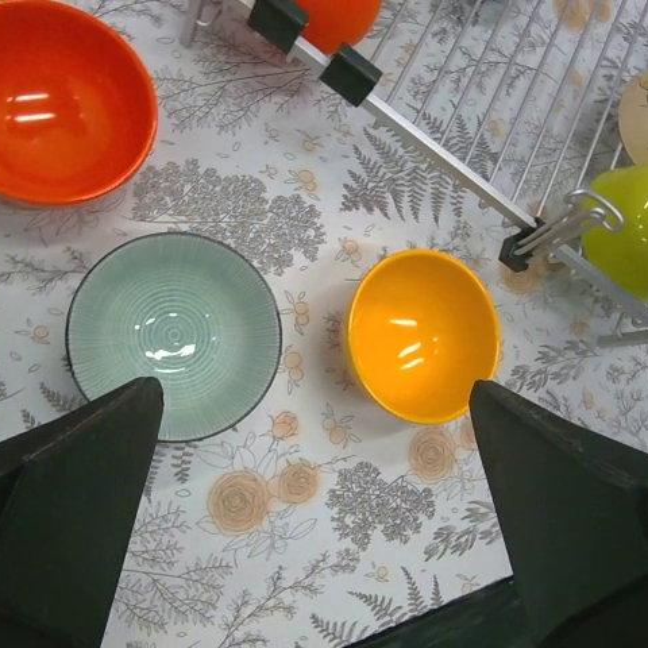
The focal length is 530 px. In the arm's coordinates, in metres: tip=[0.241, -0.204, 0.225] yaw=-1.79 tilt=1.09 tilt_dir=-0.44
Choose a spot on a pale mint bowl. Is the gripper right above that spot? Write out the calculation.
Pale mint bowl: pixel (172, 331)
Where the gripper would land: (202, 405)
Gap right in the picture ≈ -0.017 m
Gap up in the picture ≈ 0.044 m
Picture right, in the arm's axes = (cos(yaw), sin(yaw)) = (cos(-1.79), sin(-1.79)) = (-0.217, -0.976)
Picture up, in the arm's axes = (-sin(yaw), cos(yaw)) = (0.976, -0.217)
Move = gap right × picture right + gap up × picture up = -0.017 × (-0.217, -0.976) + 0.044 × (0.976, -0.217) = (0.047, 0.007) m
Goal = tip + move = (0.241, -0.204) + (0.047, 0.007) = (0.288, -0.197) m
Distance to move = √(0.047² + 0.007²) = 0.048 m
Lined up (within 0.02 m)? 0.048 ≥ 0.02, so no
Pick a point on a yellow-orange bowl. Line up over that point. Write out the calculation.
Yellow-orange bowl: pixel (421, 334)
Where the gripper would land: (202, 405)
Gap right in the picture ≈ 0.154 m
Gap up in the picture ≈ 0.052 m
Picture right, in the arm's axes = (cos(yaw), sin(yaw)) = (cos(-1.79), sin(-1.79)) = (-0.217, -0.976)
Picture up, in the arm's axes = (-sin(yaw), cos(yaw)) = (0.976, -0.217)
Move = gap right × picture right + gap up × picture up = 0.154 × (-0.217, -0.976) + 0.052 × (0.976, -0.217) = (0.017, -0.162) m
Goal = tip + move = (0.241, -0.204) + (0.017, -0.162) = (0.258, -0.366) m
Distance to move = √(0.017² + (-0.162)²) = 0.163 m
Already lined up (within 0.02 m)? 0.163 ≥ 0.02, so no
